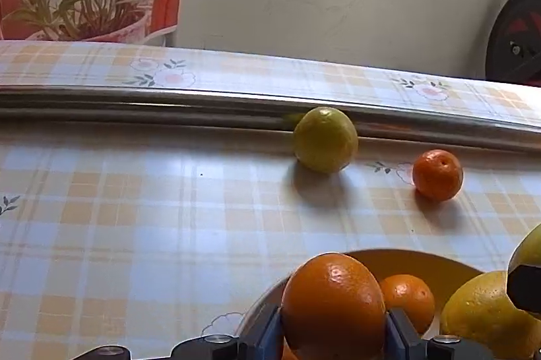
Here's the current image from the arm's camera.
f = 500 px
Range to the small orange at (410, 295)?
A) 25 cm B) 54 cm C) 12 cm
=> A
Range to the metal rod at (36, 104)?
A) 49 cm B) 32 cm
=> B
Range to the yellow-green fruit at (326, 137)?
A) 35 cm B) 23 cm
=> A
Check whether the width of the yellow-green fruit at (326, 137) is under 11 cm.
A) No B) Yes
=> B
